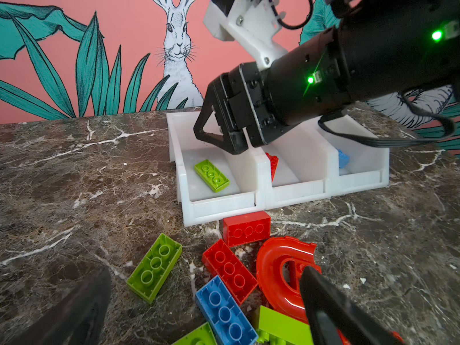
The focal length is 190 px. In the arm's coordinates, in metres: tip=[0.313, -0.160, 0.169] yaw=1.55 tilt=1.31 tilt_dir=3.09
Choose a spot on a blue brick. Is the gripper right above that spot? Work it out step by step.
Blue brick: pixel (234, 331)
Going straight down, the gripper lands at: (188, 338)
Gap right in the image ≈ 0.047 m
Gap up in the image ≈ 0.005 m
Image right, in the arm's axes = (cos(yaw), sin(yaw)) = (cos(1.55), sin(1.55)) = (0.021, 1.000)
Image up, in the arm's axes = (-sin(yaw), cos(yaw)) = (-1.000, 0.021)
Move = gap right × image right + gap up × image up = 0.047 × (0.021, 1.000) + 0.005 × (-1.000, 0.021) = (-0.004, 0.047) m
Target = tip + move = (0.313, -0.160) + (-0.004, 0.047) = (0.309, -0.113) m
Distance to move = √((-0.004)² + 0.047²) = 0.047 m
Lined up (within 0.02 m)? 0.047 ≥ 0.02, so no
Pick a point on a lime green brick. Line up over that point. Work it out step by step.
Lime green brick: pixel (217, 181)
Going straight down, the gripper lands at: (188, 338)
Gap right in the image ≈ 0.042 m
Gap up in the image ≈ 0.196 m
Image right, in the arm's axes = (cos(yaw), sin(yaw)) = (cos(1.55), sin(1.55)) = (0.021, 1.000)
Image up, in the arm's axes = (-sin(yaw), cos(yaw)) = (-1.000, 0.021)
Move = gap right × image right + gap up × image up = 0.042 × (0.021, 1.000) + 0.196 × (-1.000, 0.021) = (-0.195, 0.046) m
Target = tip + move = (0.313, -0.160) + (-0.195, 0.046) = (0.118, -0.114) m
Distance to move = √((-0.195)² + 0.046²) = 0.200 m
Lined up to begin with (within 0.02 m)? 0.200 ≥ 0.02, so no
